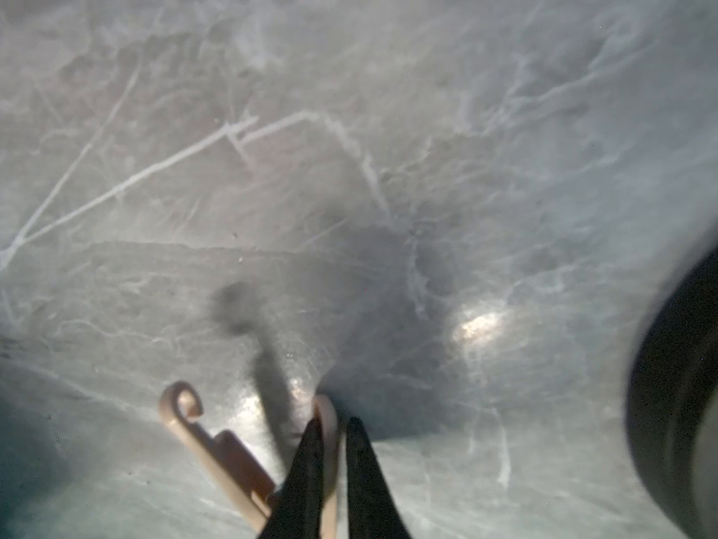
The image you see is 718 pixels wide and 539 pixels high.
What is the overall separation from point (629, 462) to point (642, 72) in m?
0.099

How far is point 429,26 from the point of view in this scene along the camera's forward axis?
0.070 metres

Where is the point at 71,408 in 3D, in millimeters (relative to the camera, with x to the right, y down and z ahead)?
(-108, 49, 105)

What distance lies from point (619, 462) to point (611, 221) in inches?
2.71

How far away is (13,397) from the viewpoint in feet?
0.345

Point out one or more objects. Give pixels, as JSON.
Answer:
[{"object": "beige clothespin", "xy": [211, 448]}]

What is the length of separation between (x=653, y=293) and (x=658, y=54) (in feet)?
0.171

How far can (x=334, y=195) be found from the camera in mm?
81

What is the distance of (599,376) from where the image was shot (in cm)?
9.1

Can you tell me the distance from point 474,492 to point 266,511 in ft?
0.223

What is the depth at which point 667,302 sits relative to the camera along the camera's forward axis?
8.4 cm

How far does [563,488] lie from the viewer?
102 millimetres

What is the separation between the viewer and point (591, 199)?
7.9 cm

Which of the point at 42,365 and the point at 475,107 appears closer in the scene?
the point at 475,107

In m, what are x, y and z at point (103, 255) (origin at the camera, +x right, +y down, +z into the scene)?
(-0.081, -0.004, 0.089)

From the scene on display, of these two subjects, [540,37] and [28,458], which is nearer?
[540,37]

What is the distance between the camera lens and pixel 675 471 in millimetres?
84
